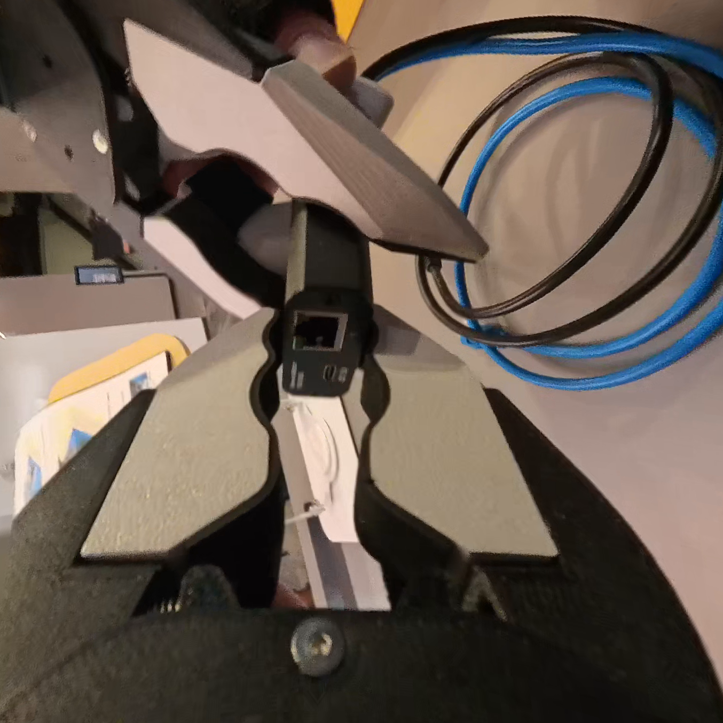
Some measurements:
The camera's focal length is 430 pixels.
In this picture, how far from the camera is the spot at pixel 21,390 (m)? Maybe 3.992 meters.
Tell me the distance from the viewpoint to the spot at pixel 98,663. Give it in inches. The depth is 1.8 inches.
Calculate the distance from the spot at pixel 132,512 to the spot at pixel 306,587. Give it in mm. It's about 3160 millimeters.
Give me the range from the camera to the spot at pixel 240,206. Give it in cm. The spot at pixel 240,206 sits about 16.0 centimeters away.
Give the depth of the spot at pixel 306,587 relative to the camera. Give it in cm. Roughly 285.2 centimeters from the viewpoint.
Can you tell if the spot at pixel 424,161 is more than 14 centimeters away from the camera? yes
